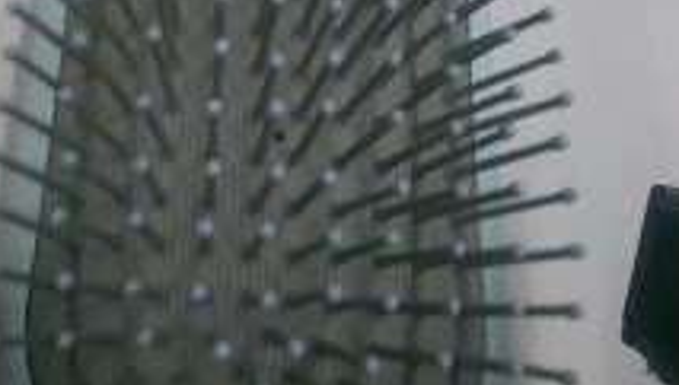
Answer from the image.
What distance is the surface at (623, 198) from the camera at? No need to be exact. 5 in
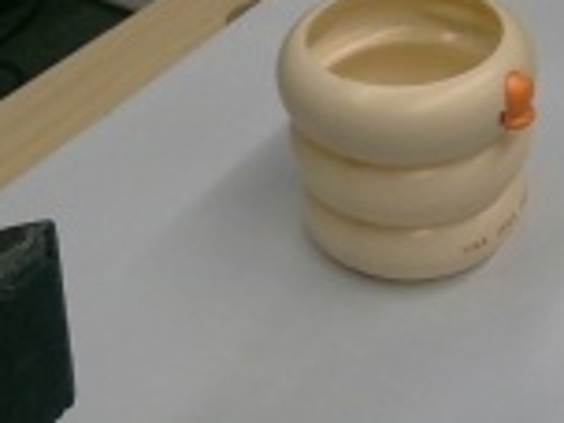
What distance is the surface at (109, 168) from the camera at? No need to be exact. 17 in
